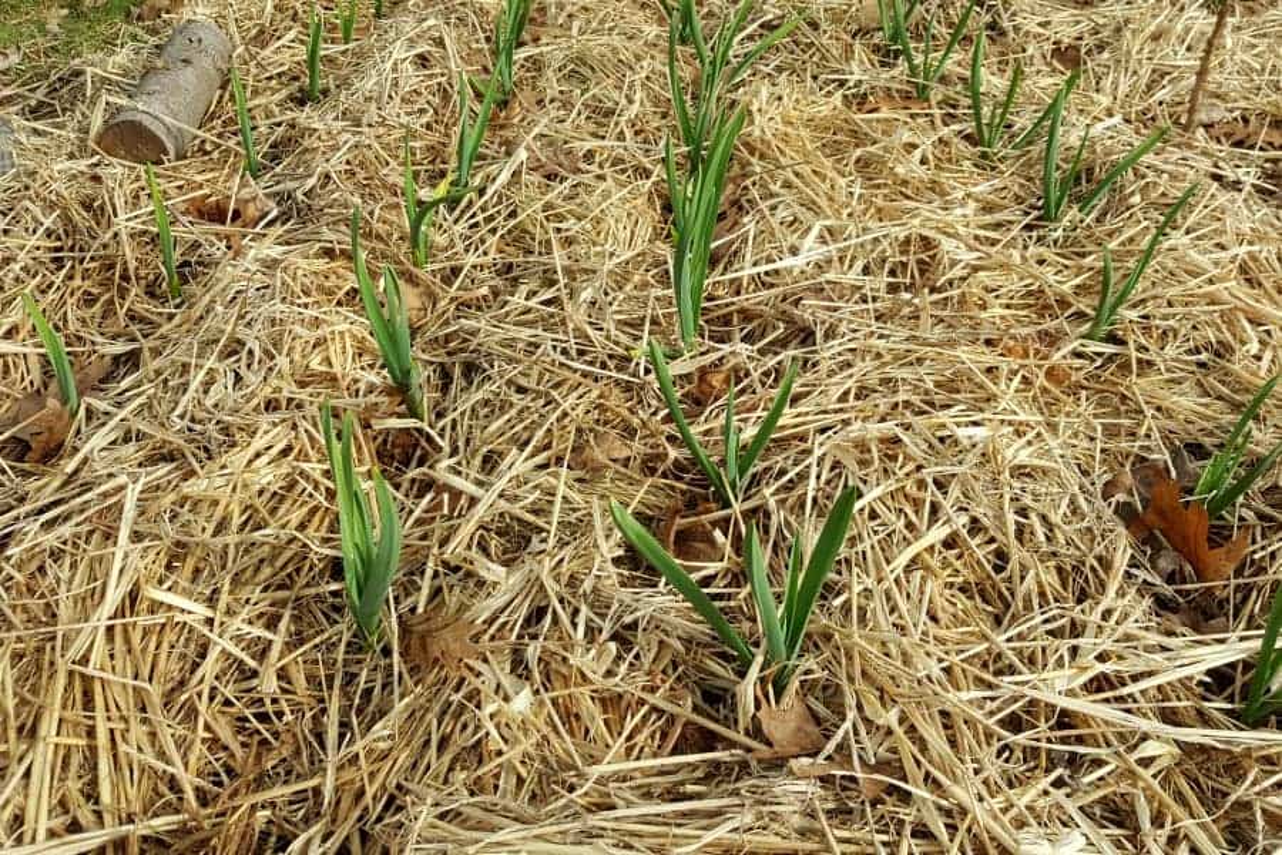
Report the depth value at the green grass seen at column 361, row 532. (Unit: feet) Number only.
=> 3.0
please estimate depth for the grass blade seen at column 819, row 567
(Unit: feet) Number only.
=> 2.9
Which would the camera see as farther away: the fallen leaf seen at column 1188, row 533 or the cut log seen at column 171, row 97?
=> cut log
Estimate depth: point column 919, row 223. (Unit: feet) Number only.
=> 4.2
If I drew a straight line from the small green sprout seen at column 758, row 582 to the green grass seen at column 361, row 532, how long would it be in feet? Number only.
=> 0.9
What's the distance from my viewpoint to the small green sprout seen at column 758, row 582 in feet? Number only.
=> 2.9
